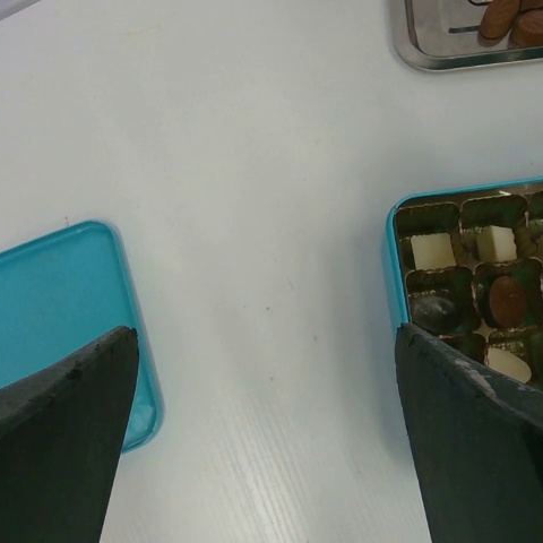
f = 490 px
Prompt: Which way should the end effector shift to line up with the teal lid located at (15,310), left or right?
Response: It's left for the teal lid located at (15,310).

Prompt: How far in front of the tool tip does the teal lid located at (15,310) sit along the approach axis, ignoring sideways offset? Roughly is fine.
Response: That'd be 15 centimeters.

